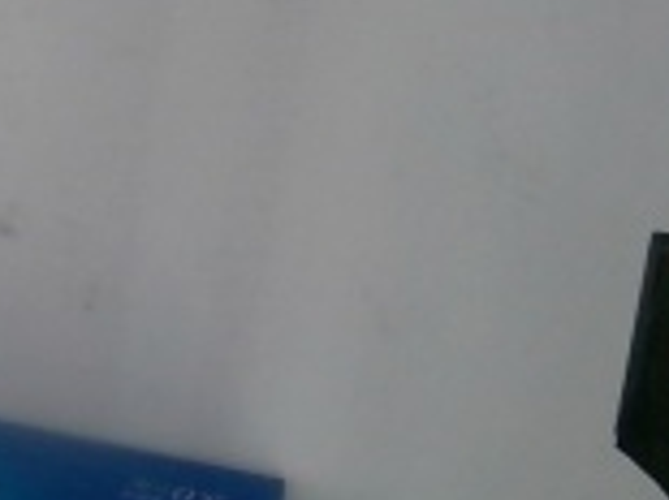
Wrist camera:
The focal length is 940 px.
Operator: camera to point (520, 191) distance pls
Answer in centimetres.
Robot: roughly 31.0 cm
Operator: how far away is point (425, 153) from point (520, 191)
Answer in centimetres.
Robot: roughly 3.1 cm
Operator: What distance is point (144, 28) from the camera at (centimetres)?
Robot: roughly 29.6 cm
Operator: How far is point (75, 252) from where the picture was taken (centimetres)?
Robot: roughly 31.0 cm
